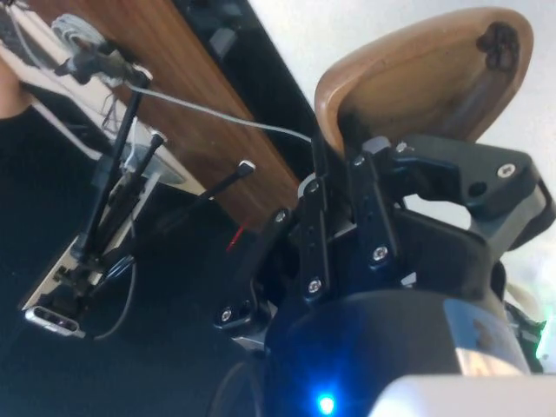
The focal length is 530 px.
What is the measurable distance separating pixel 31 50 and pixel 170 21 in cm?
53.8

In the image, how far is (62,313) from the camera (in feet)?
2.931

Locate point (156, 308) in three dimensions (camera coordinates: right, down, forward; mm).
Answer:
(-359, 265, 1542)

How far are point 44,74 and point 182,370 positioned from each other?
837 millimetres

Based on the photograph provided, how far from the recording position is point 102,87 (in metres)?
1.130

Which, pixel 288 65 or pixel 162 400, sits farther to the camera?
pixel 162 400

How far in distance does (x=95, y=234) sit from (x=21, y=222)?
4.363 feet

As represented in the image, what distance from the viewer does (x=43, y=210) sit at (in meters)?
2.089

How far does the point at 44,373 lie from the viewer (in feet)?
5.446

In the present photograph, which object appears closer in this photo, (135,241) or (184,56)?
(184,56)

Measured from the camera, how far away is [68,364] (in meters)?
1.625

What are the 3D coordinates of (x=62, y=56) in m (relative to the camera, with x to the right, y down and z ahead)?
(-0.442, -0.328, 1.085)

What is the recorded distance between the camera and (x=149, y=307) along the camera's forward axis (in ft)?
5.098

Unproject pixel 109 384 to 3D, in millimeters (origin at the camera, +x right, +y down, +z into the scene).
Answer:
(-489, 478, 1528)

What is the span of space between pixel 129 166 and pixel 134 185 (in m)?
0.338

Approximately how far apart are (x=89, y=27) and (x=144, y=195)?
66.9 cm

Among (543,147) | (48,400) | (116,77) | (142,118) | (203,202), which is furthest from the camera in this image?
(48,400)

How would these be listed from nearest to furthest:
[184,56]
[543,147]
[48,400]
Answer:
[543,147]
[184,56]
[48,400]

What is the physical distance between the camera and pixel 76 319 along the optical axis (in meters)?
0.910

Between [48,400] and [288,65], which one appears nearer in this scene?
[288,65]

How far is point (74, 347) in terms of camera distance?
163.8 cm

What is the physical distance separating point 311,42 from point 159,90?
18.65 inches

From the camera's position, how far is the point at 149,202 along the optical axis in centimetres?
156.8
